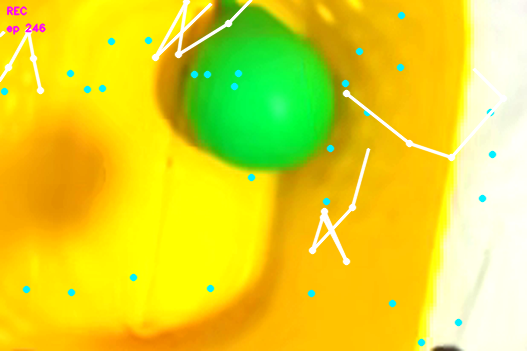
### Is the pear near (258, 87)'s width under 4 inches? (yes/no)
Yes.

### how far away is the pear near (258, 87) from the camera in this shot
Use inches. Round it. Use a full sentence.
Looking through the camera, the pear near (258, 87) is about 10 inches away.

